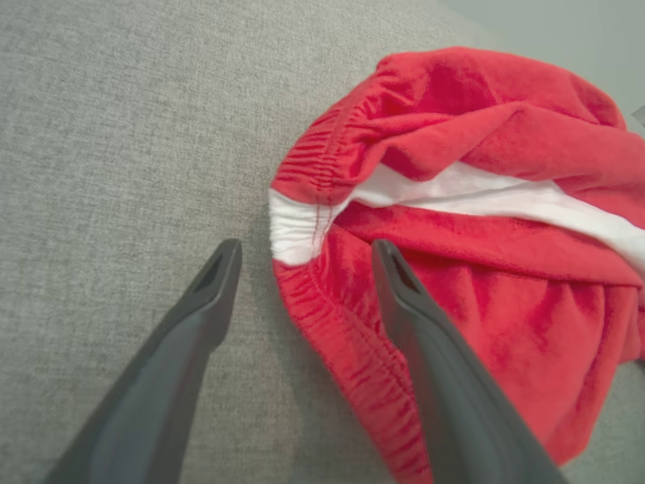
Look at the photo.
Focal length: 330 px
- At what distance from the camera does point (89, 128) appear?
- 10.8 centimetres
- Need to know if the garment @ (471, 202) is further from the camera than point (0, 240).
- Yes
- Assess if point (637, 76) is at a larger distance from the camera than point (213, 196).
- Yes
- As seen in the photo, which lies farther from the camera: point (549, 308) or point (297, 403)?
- Point (549, 308)
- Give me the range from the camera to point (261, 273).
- 11.8 centimetres
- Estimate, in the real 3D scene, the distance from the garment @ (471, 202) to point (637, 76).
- 116.0 centimetres
